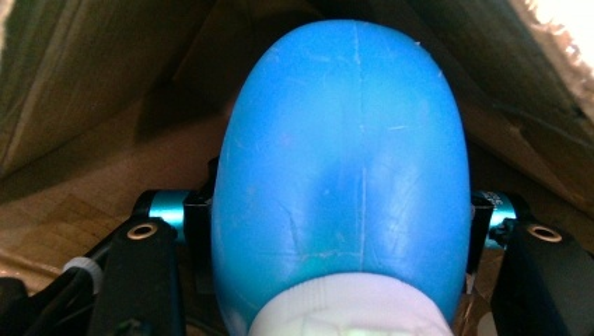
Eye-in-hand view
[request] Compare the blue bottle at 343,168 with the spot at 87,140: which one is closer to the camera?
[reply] blue bottle at 343,168
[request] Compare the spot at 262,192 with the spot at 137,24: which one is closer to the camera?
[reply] spot at 262,192
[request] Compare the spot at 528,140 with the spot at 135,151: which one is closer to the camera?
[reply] spot at 528,140
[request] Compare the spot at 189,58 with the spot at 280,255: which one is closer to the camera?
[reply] spot at 280,255
